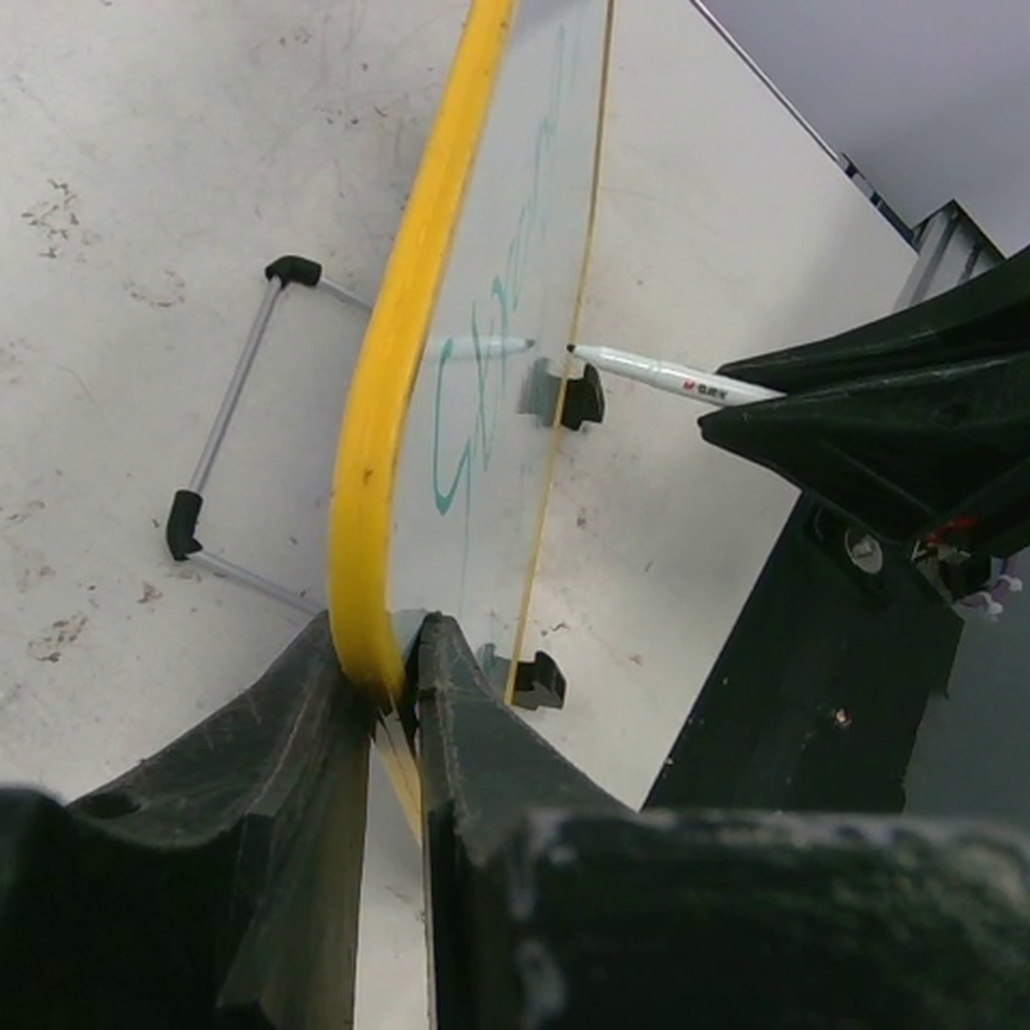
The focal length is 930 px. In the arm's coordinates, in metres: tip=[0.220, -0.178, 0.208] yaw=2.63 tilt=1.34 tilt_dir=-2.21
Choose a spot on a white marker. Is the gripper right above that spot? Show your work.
White marker: pixel (668, 376)
Spot straight below the gripper: (128, 792)
Gap right in the picture ≈ 0.145 m
Gap up in the picture ≈ 0.139 m
Picture right, in the arm's axes = (cos(yaw), sin(yaw)) = (cos(2.63), sin(2.63)) = (-0.872, 0.490)
Picture up, in the arm's axes = (-sin(yaw), cos(yaw)) = (-0.490, -0.872)
Move = gap right × picture right + gap up × picture up = 0.145 × (-0.872, 0.490) + 0.139 × (-0.490, -0.872) = (-0.195, -0.050) m
New position = tip + move = (0.220, -0.178) + (-0.195, -0.050) = (0.025, -0.228) m
Length of the move = √((-0.195)² + (-0.050)²) = 0.201 m
Lined up (within 0.02 m)? 0.201 ≥ 0.02, so no
